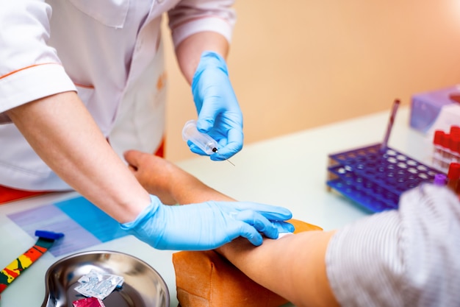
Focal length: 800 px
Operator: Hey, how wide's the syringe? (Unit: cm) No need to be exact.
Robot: 2 centimeters
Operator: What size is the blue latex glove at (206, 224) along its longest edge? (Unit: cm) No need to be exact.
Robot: 22 centimeters
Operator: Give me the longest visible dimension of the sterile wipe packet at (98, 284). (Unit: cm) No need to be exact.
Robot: 6 centimeters
